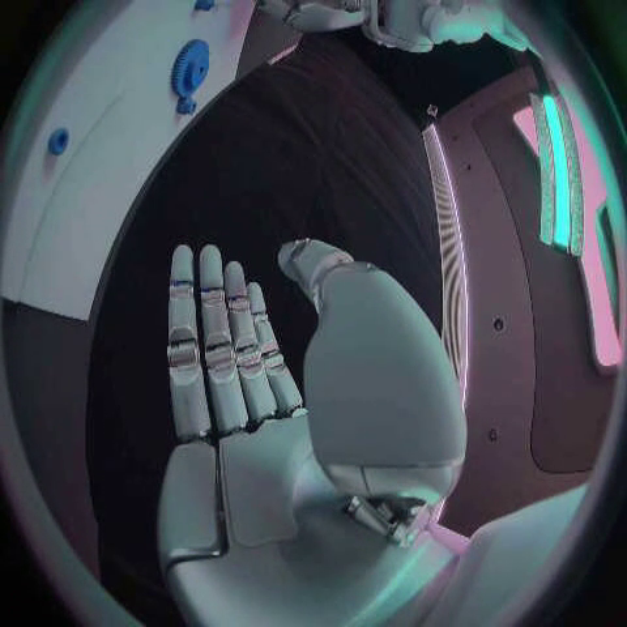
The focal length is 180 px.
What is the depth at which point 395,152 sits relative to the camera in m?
1.07

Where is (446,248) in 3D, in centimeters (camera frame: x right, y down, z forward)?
(128.7, -47.4, 132.5)

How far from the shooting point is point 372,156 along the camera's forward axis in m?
0.90

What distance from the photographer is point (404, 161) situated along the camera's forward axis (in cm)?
114.1

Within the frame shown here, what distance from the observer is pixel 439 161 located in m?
1.40

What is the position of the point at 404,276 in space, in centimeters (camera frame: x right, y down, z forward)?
(58.4, -17.5, 98.3)

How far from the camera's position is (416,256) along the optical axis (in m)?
1.09

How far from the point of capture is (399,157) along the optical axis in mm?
1092

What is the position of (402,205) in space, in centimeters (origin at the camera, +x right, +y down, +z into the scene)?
(65.4, -59.1, 104.4)

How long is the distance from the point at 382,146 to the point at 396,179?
21.4 centimetres

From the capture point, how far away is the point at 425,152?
1.51 meters

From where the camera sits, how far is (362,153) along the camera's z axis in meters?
0.84

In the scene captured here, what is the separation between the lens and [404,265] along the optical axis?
3.256 ft
